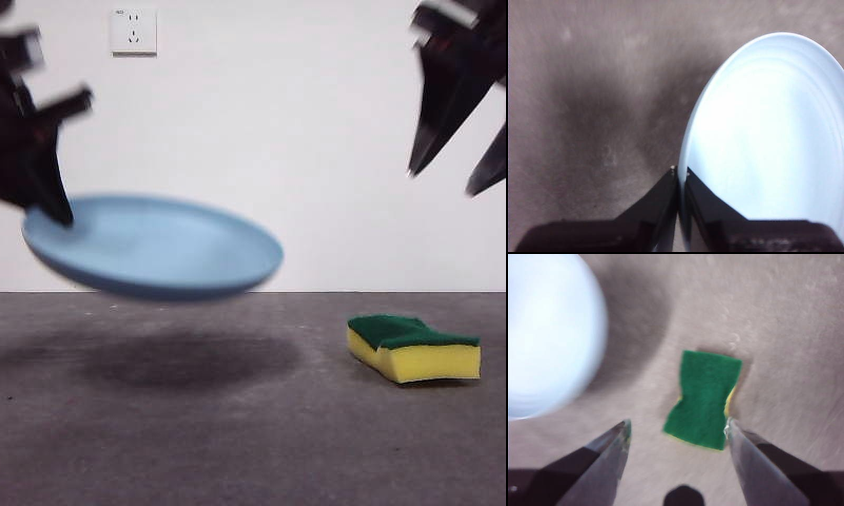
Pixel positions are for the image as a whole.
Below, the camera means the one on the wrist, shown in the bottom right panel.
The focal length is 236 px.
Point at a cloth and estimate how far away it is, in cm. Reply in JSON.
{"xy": [705, 399], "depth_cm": 24.7}
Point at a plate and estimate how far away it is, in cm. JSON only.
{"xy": [550, 333], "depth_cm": 33.1}
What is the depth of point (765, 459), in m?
0.089
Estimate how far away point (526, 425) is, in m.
0.327
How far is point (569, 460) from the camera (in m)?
0.085
